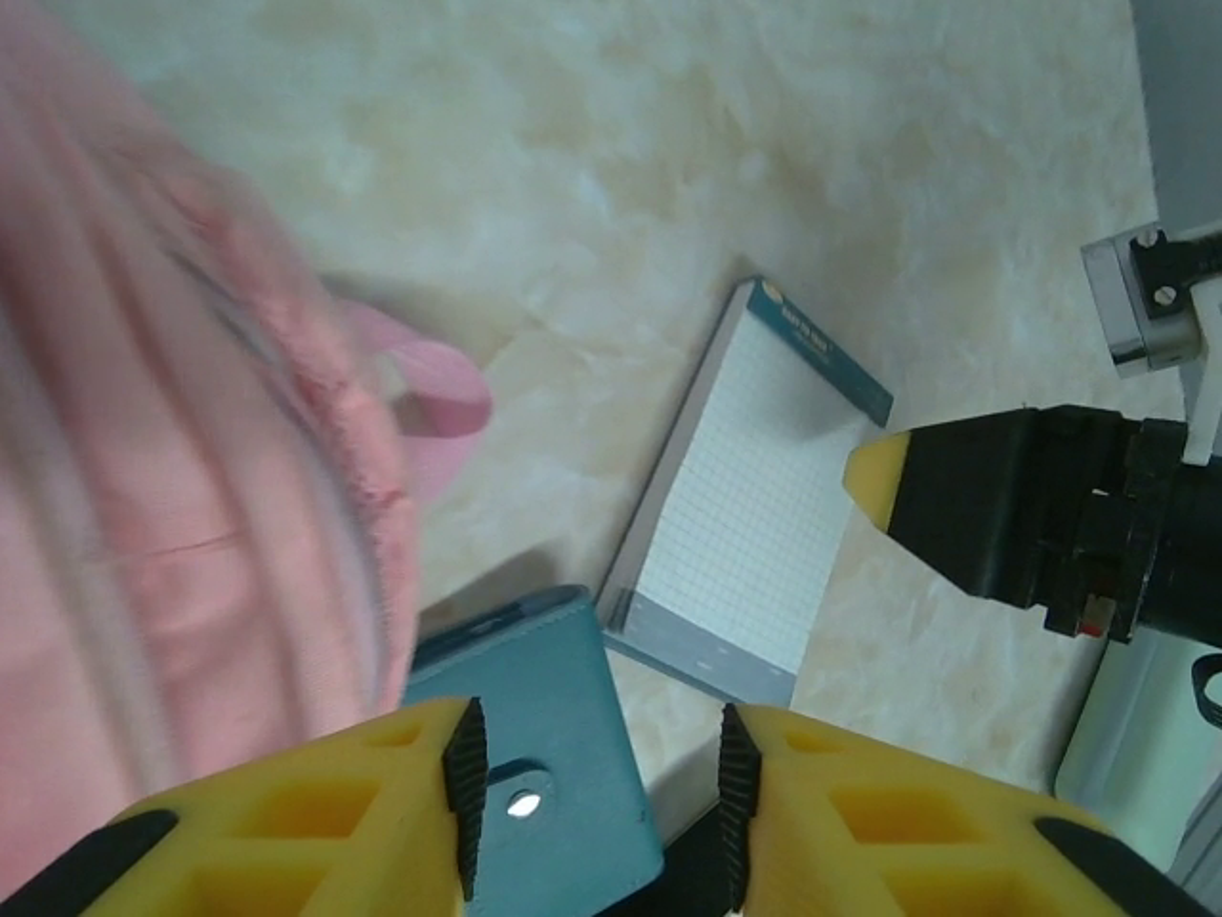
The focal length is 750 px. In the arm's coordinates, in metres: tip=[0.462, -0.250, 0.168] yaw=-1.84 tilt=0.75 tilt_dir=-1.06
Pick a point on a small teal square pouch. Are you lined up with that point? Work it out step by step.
Small teal square pouch: at (547, 763)
Going straight down, the gripper lands at: (321, 600)
Offset right in the picture ≈ 0.068 m
Offset up in the picture ≈ -0.054 m
Picture right, in the arm's axes = (cos(yaw), sin(yaw)) = (cos(-1.84), sin(-1.84)) = (-0.266, -0.964)
Picture up, in the arm's axes = (-sin(yaw), cos(yaw)) = (0.964, -0.266)
Move = offset right × picture right + offset up × picture up = 0.068 × (-0.266, -0.964) + (-0.054) × (0.964, -0.266) = (-0.070, -0.051) m
New position = tip + move = (0.462, -0.250) + (-0.070, -0.051) = (0.392, -0.301) m
Length of the move = √((-0.070)² + (-0.051)²) = 0.087 m
Lined up (within 0.02 m)? 0.087 ≥ 0.02, so no
